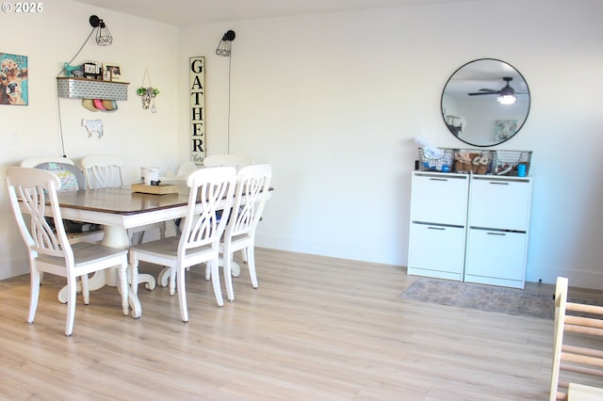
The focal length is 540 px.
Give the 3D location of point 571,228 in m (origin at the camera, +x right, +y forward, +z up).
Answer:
(2.16, 4.30, -0.22)

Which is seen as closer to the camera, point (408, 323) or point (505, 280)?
point (408, 323)

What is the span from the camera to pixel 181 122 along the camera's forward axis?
5.94 metres

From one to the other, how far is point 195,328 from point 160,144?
297cm

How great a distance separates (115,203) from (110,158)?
1.59m

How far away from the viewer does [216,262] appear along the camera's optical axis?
3611 millimetres

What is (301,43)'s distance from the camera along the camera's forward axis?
516cm

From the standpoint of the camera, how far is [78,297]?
12.4 feet

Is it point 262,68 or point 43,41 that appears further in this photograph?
point 262,68

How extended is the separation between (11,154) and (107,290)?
139 centimetres

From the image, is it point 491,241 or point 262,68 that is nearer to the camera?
point 491,241

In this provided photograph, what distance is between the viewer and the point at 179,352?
2922mm

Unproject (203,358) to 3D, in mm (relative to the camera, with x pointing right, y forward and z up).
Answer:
(-519, 2859, -840)

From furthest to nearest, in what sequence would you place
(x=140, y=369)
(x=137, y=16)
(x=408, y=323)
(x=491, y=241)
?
(x=137, y=16), (x=491, y=241), (x=408, y=323), (x=140, y=369)

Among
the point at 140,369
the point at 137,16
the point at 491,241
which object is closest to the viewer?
the point at 140,369

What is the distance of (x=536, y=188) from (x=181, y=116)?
3686 millimetres

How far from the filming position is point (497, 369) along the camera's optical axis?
2.80m

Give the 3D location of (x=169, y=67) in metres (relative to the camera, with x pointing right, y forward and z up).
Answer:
(-1.42, 5.76, 1.43)

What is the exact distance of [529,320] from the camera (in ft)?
11.6

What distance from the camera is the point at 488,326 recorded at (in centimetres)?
342

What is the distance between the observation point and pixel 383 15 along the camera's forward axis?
4.77 m

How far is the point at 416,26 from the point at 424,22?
73 millimetres

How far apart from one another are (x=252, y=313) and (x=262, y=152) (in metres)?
2.30
